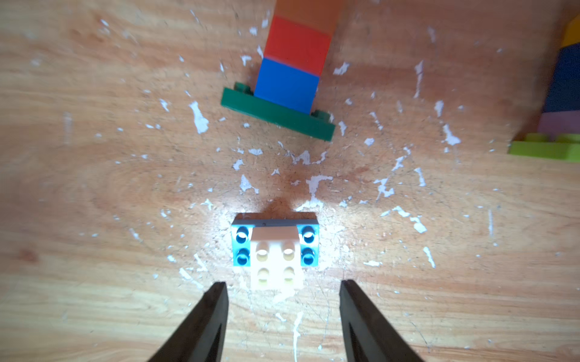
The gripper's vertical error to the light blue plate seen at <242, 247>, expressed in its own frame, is 2.1 cm down.
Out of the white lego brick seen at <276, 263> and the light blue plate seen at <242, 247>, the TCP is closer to the white lego brick.
